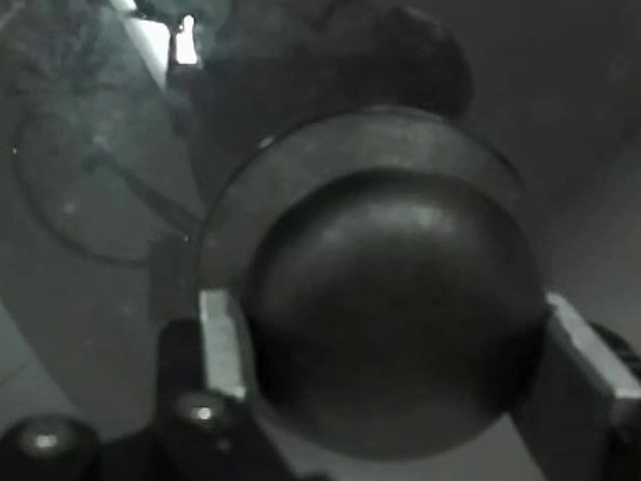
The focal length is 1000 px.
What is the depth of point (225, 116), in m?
0.21
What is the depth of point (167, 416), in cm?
12.6
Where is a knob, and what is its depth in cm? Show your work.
Pixel: (397, 284)
Endpoints: (310, 124), (457, 446)
Span in pixels = sqrt((457 - 310)**2 + (446 - 124)**2) = 354 px
Real span ~ 5.9 cm
Distance from the camera = focal length * real span / span in pixels = 1000 * 5.9 / 354 = 16.7 cm
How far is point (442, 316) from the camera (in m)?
0.16
